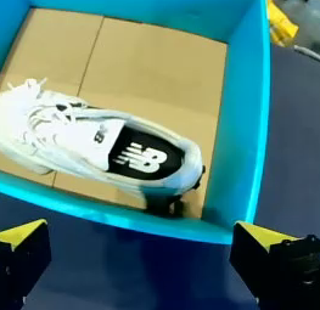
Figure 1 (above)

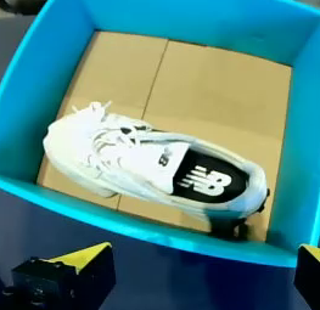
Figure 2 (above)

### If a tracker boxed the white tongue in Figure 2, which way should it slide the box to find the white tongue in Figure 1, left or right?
left

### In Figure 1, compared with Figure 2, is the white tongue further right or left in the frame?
left

